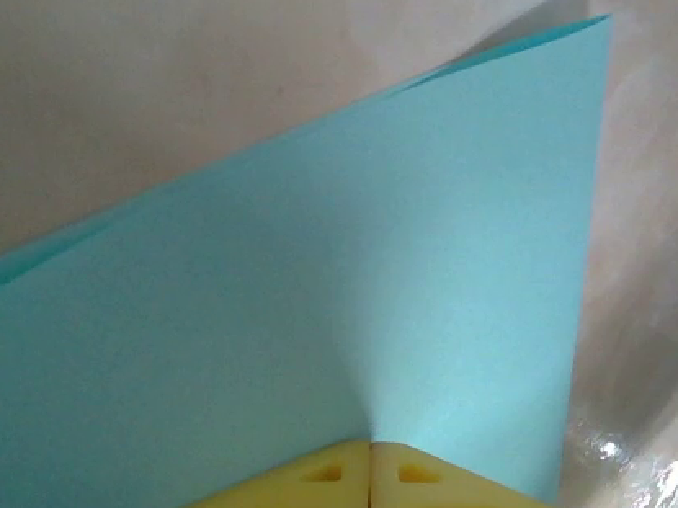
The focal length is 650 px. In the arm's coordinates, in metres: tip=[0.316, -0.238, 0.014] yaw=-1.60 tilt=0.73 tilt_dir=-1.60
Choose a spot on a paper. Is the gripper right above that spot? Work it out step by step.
Paper: pixel (368, 275)
Spot straight below the gripper: (363, 470)
Error right in the picture: about 0.000 m
Error up in the picture: about 0.033 m
Picture right, in the arm's axes = (cos(yaw), sin(yaw)) = (cos(-1.60), sin(-1.60)) = (-0.029, -1.000)
Picture up, in the arm's axes = (-sin(yaw), cos(yaw)) = (1.000, -0.029)
Move = error right * picture right + error up * picture up = 0.000 * (-0.029, -1.000) + 0.033 * (1.000, -0.029) = (0.033, -0.001) m
Goal = tip + move = (0.316, -0.238) + (0.033, -0.001) = (0.349, -0.239) m
Distance to move = sqrt(0.033^2 + (-0.001)^2) = 0.033 m
Lined up (within 0.02 m)? 0.033 >= 0.02, so no
